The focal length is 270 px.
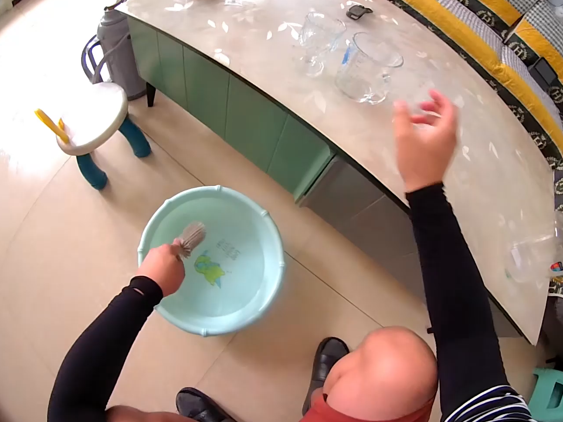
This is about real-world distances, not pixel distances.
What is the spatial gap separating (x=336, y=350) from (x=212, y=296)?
359mm

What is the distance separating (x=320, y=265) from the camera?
2.425ft

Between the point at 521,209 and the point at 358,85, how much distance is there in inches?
19.37

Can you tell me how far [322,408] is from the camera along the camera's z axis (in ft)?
1.111

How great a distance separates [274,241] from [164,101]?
614 mm

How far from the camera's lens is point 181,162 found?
2.457 ft

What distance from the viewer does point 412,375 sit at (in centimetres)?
26.1

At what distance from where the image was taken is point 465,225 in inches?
15.55

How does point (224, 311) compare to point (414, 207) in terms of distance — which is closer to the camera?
point (414, 207)

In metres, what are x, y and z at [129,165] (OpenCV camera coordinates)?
(-0.446, -0.139, 0.688)

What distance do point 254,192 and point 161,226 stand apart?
27.7 centimetres

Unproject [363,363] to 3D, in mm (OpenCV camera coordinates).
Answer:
(110, 210, 313)

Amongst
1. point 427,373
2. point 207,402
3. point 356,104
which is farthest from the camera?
point 207,402

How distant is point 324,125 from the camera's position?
39.3cm

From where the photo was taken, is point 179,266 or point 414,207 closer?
point 414,207

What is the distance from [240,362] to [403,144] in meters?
0.654

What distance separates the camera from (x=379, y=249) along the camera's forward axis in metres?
0.661

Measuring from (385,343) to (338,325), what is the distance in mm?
392

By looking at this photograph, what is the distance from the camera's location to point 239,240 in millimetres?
705

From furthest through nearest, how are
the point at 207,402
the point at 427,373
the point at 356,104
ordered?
1. the point at 207,402
2. the point at 356,104
3. the point at 427,373

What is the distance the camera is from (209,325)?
544 millimetres

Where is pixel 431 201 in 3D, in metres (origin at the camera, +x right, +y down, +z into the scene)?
(0.196, -0.016, 0.315)

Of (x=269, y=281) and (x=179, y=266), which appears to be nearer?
(x=179, y=266)
